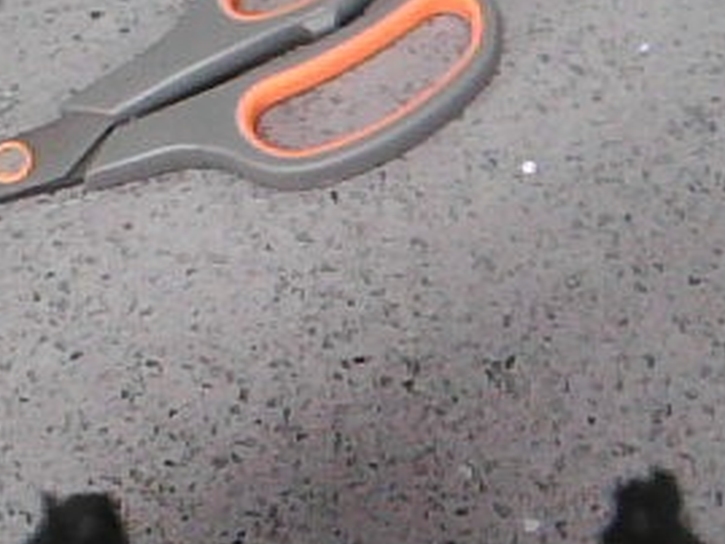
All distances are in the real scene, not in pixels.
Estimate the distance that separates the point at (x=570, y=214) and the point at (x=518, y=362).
3.7 cm

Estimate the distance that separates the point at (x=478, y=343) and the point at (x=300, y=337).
4.0 cm

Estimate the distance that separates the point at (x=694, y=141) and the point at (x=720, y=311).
4.1 cm

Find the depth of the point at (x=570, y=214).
30.7 cm

